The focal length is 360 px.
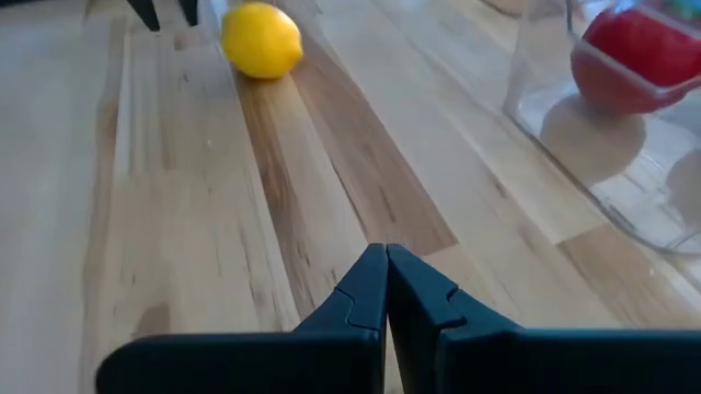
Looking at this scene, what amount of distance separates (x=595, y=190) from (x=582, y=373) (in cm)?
20.3

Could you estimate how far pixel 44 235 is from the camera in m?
0.199

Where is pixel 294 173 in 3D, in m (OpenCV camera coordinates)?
(-0.038, -0.015, 0.220)

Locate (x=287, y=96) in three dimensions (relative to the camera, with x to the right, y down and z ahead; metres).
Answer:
(-0.052, -0.077, 0.270)

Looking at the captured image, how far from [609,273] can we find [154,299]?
22.2cm

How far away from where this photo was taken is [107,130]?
10.01 inches

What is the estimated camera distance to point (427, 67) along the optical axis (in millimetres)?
286

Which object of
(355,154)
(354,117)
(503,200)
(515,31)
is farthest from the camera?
(515,31)

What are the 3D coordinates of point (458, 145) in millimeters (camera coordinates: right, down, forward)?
(66, -35, 231)

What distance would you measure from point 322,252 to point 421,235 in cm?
5.3

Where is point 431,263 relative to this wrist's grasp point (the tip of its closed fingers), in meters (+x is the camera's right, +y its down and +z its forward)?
(0.027, 0.014, 0.070)

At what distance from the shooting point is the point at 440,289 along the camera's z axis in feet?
0.242

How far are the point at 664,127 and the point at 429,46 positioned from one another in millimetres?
179

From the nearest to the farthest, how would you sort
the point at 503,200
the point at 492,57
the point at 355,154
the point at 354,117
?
the point at 503,200, the point at 355,154, the point at 354,117, the point at 492,57

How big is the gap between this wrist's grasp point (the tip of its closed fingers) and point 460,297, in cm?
4.0

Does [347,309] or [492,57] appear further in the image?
[492,57]

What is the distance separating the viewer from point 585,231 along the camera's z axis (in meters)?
0.187

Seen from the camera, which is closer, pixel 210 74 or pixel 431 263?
pixel 431 263

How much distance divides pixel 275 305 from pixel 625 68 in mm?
233

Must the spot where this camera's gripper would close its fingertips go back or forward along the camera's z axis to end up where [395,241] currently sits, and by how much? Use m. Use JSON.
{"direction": "forward", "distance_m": 0.079}

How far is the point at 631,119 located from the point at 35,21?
1.817 ft

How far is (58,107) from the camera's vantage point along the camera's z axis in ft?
0.899

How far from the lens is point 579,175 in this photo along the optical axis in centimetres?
20.9

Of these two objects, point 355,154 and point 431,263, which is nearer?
point 431,263

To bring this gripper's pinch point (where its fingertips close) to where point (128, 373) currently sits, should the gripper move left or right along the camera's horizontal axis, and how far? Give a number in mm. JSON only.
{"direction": "left", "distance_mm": 33}

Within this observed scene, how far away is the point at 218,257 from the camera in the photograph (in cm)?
18.6

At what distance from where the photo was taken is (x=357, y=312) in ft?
0.210
